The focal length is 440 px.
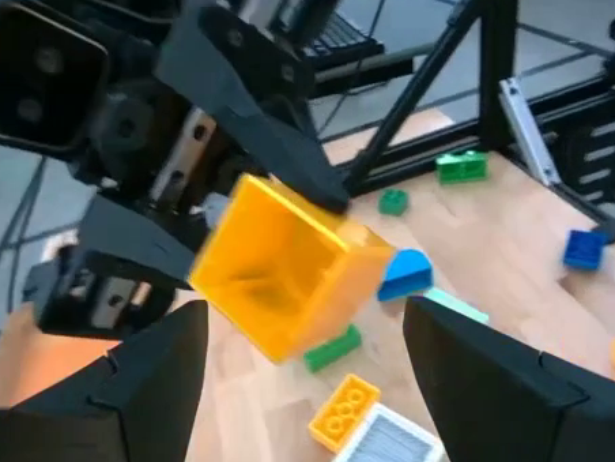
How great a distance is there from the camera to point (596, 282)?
47.2cm

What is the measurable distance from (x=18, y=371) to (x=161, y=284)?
457mm

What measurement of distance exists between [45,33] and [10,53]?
0.013 meters

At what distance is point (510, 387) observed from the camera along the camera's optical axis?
69mm

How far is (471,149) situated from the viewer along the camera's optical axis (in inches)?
26.74

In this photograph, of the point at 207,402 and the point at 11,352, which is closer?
the point at 207,402

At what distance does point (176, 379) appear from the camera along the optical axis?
0.078 meters

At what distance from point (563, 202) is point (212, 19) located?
0.552m

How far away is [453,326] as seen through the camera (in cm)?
8.8

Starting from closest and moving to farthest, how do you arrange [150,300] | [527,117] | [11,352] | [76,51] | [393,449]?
[76,51]
[150,300]
[393,449]
[11,352]
[527,117]

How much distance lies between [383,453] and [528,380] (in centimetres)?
34.0

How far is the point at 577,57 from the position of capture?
2540 millimetres

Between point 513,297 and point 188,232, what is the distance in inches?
16.35

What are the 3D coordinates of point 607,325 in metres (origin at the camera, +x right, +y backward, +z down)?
(0.276, -0.434, 0.087)

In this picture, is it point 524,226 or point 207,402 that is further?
point 524,226

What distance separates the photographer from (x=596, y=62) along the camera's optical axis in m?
2.465

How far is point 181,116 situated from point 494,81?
0.562 metres

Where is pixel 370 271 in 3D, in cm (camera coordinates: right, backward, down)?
(1.6, -11.8, 1.1)

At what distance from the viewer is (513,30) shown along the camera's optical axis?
57.7 centimetres

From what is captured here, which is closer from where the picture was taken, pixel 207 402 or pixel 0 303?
pixel 207 402

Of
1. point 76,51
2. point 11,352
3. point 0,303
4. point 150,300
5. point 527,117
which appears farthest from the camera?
point 0,303

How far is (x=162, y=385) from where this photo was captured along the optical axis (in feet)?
0.236

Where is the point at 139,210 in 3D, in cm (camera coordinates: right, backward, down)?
(-6.0, -15.3, -0.7)
